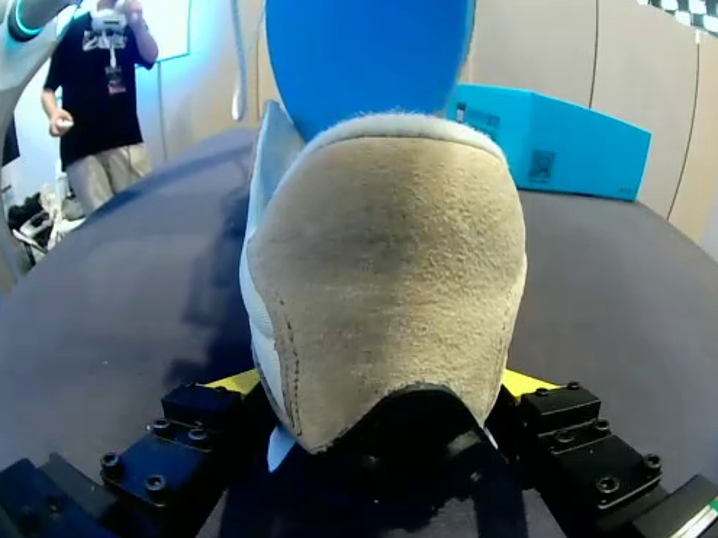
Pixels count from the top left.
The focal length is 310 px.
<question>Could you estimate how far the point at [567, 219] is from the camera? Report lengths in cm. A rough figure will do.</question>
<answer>30 cm.</answer>
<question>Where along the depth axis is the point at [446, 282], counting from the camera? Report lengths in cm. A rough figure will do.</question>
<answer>6 cm.</answer>
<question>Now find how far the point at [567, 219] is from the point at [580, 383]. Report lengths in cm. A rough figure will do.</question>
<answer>25 cm.</answer>
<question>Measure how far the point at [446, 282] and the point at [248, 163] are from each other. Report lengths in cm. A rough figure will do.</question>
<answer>50 cm.</answer>
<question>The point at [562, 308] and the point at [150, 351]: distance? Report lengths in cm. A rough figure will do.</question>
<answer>27 cm.</answer>
